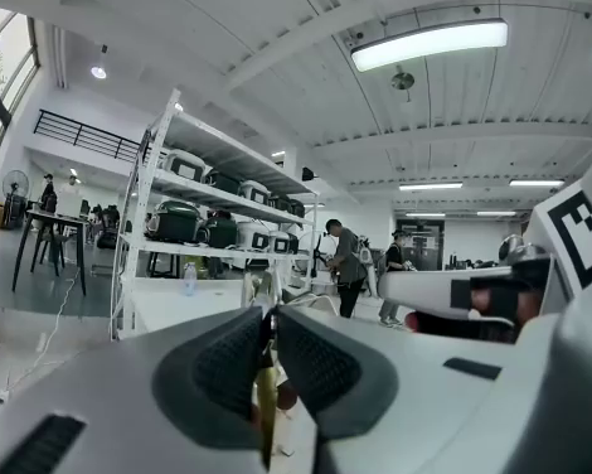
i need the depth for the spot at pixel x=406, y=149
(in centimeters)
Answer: The depth is 290.9 cm.
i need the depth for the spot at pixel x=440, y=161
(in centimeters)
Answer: The depth is 310.5 cm.
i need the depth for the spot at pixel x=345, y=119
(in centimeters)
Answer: The depth is 234.7 cm.
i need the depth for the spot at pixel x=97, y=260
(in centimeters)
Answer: The depth is 203.9 cm.
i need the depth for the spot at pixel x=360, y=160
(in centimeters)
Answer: The depth is 355.7 cm.
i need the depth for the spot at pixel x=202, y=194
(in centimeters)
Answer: The depth is 137.4 cm.
